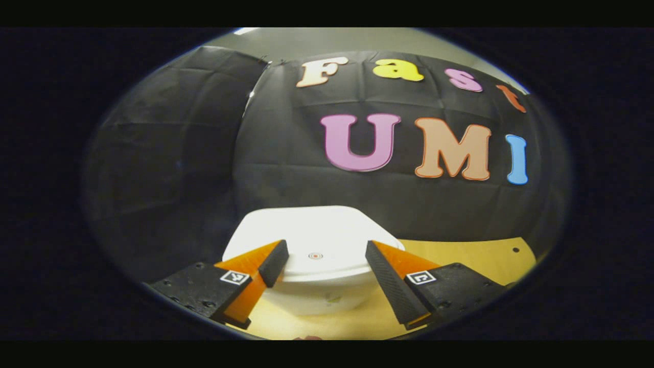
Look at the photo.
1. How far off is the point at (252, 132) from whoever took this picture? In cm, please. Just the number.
70.6
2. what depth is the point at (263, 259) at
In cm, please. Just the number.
10.8
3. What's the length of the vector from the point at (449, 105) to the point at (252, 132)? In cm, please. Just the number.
91.0
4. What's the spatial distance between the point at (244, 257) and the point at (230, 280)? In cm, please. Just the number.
4.2
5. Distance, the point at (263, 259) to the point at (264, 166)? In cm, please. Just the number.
67.3
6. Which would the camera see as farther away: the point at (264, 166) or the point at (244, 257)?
point at (264, 166)
